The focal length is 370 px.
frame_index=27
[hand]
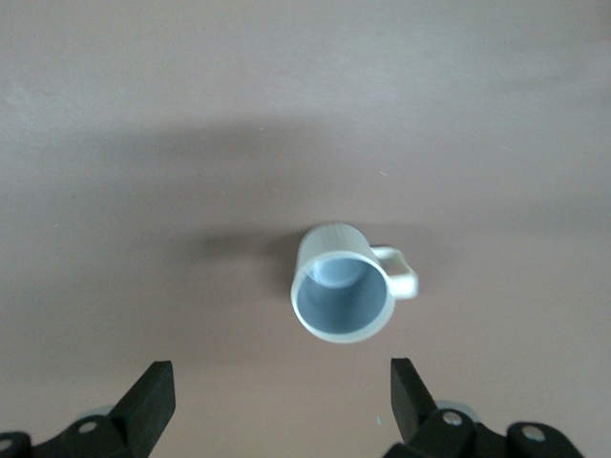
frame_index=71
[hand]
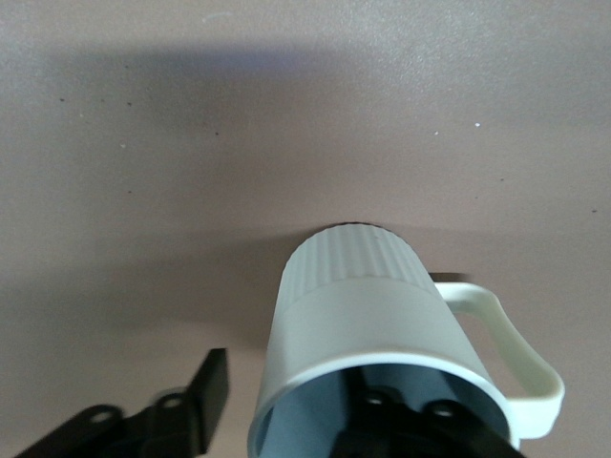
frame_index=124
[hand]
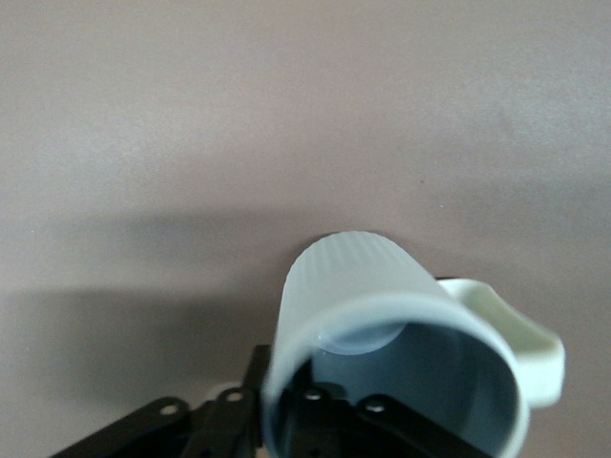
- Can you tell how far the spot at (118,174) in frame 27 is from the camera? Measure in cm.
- 37.0 centimeters
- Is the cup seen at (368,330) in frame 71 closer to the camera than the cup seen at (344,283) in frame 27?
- Yep
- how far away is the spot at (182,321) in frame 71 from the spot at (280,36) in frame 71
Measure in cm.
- 15.5 centimeters
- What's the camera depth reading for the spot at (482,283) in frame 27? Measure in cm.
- 40.3 centimeters
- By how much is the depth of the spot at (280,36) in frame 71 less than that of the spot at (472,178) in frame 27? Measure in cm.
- 22.0 centimeters
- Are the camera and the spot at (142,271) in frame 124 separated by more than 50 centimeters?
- Nope
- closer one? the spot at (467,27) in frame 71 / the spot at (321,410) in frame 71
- The spot at (467,27) in frame 71
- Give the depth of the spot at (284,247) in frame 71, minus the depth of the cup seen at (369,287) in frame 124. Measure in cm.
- 4.7 centimeters
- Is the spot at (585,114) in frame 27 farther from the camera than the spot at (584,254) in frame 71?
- Yep
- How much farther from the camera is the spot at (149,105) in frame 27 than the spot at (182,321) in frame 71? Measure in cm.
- 14.2 centimeters
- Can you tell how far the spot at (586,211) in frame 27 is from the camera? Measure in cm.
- 37.6 centimeters
